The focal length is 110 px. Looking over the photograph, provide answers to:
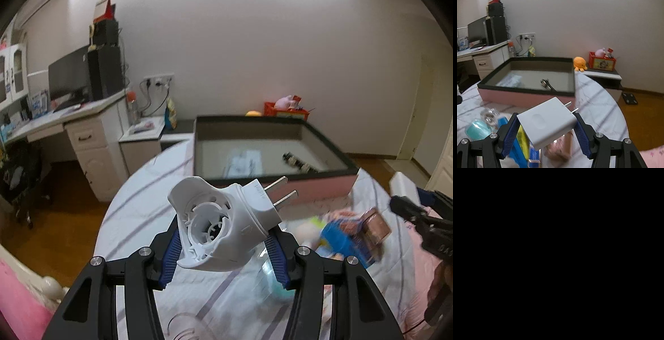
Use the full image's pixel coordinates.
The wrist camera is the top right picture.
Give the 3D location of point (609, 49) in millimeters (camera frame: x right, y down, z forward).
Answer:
(670, -467, 1263)

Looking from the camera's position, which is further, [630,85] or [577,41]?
[630,85]

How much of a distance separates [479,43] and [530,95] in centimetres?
175.2

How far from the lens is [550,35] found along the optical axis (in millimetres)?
1278

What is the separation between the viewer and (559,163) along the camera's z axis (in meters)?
0.142

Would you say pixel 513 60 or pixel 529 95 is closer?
pixel 529 95

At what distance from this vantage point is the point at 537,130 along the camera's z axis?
85 millimetres

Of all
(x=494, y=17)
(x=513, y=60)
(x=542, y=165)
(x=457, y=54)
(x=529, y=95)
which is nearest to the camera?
(x=542, y=165)

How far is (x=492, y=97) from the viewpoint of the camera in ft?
0.822

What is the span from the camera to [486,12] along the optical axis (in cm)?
107.4

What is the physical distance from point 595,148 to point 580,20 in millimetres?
1386

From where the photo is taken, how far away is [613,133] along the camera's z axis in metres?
0.191

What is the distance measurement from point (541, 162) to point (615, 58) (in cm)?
153.2

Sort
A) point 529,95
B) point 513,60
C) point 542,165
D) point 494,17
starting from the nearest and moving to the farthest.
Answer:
point 542,165 < point 529,95 < point 513,60 < point 494,17

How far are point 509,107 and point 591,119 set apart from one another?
208 millimetres

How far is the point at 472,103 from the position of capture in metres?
0.243

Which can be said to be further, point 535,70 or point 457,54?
point 457,54

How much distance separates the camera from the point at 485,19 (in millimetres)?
866

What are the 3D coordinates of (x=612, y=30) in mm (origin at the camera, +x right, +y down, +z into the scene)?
(712, -704, 1140)

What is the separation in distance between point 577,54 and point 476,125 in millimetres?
1376

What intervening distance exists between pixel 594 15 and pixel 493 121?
1.425m

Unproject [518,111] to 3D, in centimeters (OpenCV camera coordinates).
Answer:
(-10.5, 6.8, 24.2)

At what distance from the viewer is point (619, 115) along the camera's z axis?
23.5cm
